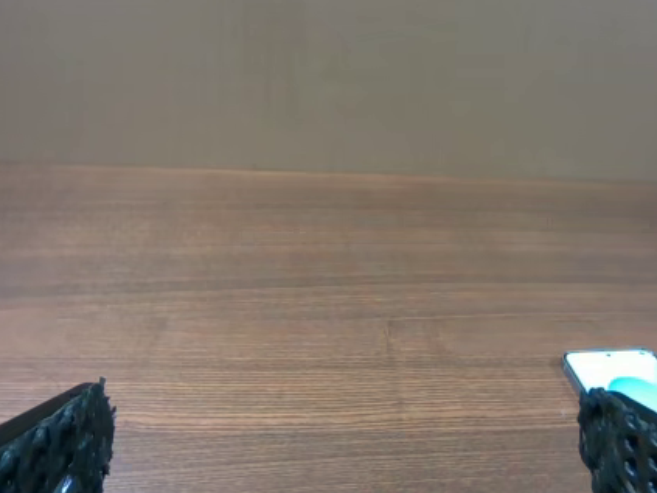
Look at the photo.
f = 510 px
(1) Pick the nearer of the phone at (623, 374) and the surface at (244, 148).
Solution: The phone at (623, 374)
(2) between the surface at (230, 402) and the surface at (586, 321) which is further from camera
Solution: The surface at (586, 321)
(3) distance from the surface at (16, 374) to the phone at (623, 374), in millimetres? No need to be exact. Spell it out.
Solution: Three hundred ninety-eight millimetres
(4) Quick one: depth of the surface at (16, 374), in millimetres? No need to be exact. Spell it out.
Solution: Three hundred twenty-eight millimetres
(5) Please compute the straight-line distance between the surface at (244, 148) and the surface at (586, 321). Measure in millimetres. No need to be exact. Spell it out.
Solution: Four hundred twelve millimetres
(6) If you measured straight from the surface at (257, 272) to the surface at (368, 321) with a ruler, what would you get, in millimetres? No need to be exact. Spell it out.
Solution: One hundred eight millimetres
